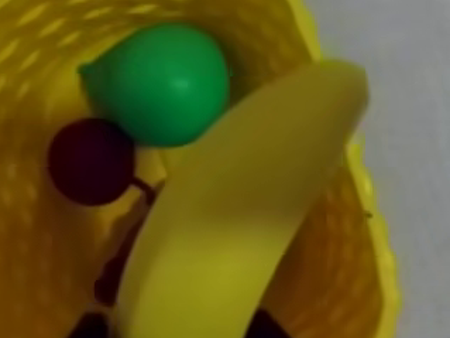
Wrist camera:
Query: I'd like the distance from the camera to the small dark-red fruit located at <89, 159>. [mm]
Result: 300
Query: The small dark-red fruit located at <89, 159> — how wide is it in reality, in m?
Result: 0.051
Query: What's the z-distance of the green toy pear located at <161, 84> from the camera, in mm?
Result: 275
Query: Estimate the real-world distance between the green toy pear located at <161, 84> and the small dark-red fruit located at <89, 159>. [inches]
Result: 2.4
